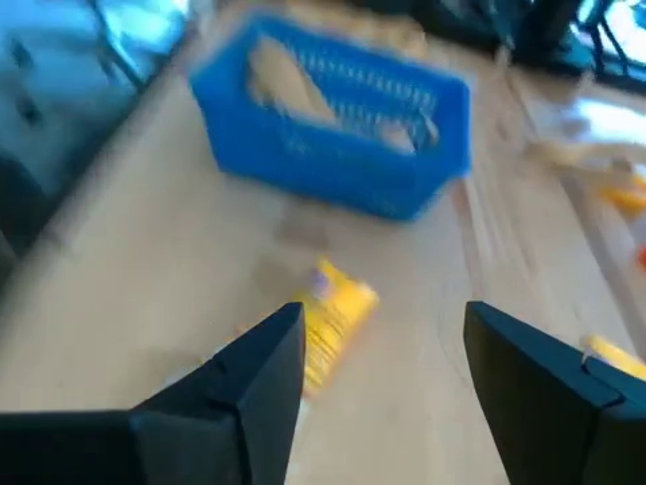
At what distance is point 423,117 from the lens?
0.312 m

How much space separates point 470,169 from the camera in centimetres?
32.9

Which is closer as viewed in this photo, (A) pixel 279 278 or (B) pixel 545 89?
(A) pixel 279 278

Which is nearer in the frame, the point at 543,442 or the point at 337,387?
the point at 543,442

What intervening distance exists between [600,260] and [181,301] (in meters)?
0.268

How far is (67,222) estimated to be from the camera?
22.5 centimetres

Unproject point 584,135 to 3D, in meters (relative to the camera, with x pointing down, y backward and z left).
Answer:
(-0.105, -0.408, -0.256)

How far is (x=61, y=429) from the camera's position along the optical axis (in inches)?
1.42

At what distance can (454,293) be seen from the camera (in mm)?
241

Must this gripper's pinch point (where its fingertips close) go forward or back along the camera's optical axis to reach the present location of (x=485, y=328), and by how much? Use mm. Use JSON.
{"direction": "back", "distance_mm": 18}

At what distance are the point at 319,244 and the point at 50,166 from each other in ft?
0.486

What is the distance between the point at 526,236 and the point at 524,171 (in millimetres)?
80

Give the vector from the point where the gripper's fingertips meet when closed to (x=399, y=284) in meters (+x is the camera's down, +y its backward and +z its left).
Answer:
(0.005, -0.129, -0.024)

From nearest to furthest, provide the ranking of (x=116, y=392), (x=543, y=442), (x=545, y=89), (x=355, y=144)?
(x=543, y=442)
(x=116, y=392)
(x=355, y=144)
(x=545, y=89)

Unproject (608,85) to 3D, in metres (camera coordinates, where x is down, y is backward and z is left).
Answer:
(-0.194, -0.512, -0.354)

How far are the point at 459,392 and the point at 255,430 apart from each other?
15.9cm

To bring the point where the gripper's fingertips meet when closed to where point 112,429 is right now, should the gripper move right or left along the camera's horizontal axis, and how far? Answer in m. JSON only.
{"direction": "left", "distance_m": 0.035}

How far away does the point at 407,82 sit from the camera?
30.1 centimetres

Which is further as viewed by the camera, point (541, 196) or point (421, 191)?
point (541, 196)

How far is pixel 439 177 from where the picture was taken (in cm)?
22.5

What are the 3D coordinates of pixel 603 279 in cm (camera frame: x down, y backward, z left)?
(2.4, -27.2, -18.4)

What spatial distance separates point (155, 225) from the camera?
0.234 meters

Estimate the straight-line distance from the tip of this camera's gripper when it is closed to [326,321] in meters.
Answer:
0.082

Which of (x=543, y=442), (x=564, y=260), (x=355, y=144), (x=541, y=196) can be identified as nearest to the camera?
(x=543, y=442)

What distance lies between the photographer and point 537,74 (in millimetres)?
488

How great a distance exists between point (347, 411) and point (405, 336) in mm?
50
